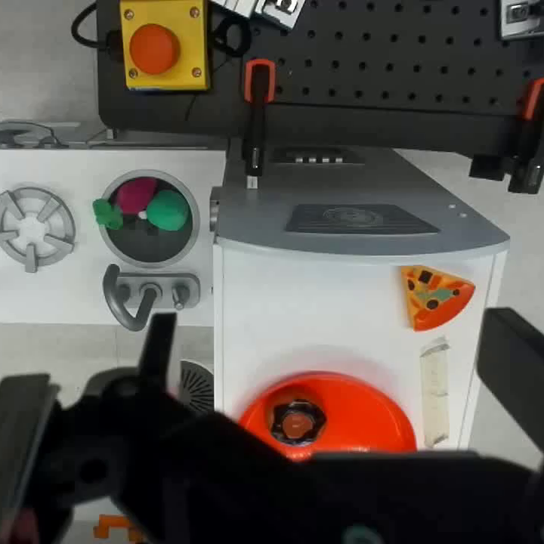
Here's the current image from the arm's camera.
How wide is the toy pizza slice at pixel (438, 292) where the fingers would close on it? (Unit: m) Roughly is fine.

roughly 0.06 m

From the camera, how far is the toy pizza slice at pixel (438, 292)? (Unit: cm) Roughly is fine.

Its depth is about 49 cm.

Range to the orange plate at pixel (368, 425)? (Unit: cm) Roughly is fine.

Depth: 55 cm.

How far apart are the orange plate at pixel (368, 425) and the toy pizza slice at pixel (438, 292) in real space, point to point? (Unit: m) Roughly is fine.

About 0.16 m, straight-line.

